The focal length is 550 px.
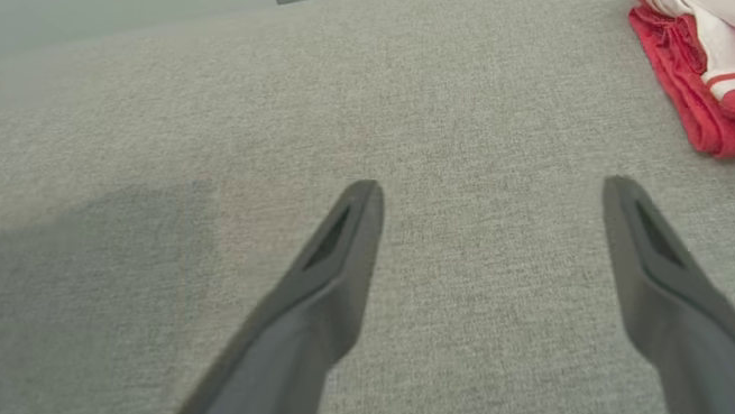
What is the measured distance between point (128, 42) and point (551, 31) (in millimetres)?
311

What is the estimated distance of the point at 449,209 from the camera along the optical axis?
0.718 feet

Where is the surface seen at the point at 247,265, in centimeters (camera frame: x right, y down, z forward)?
(-4.4, 2.2, 22.5)

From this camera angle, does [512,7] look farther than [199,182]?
Yes

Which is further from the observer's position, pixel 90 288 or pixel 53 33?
pixel 53 33

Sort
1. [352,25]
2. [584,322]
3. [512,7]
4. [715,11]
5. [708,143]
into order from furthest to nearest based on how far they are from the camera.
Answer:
[352,25]
[512,7]
[715,11]
[708,143]
[584,322]

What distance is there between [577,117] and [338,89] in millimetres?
129

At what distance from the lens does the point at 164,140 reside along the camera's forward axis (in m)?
0.30

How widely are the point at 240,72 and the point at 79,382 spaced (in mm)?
191

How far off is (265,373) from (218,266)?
0.16 meters

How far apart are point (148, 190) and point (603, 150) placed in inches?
8.04

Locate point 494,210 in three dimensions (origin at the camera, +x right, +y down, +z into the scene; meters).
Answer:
(0.049, 0.002, 0.212)

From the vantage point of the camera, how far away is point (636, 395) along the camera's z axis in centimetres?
15.4

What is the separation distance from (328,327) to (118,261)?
186mm

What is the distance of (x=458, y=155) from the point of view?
0.786 feet

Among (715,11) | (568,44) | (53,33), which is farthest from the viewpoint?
(53,33)

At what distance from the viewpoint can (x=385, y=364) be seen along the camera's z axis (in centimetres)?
18.4

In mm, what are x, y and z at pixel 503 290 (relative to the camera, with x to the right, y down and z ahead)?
(46, 29, 188)

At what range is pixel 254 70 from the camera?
0.34 meters

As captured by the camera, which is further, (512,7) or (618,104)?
(512,7)

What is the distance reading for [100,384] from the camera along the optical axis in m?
0.21

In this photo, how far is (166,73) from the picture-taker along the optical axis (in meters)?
0.37

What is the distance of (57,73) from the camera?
41.0 centimetres
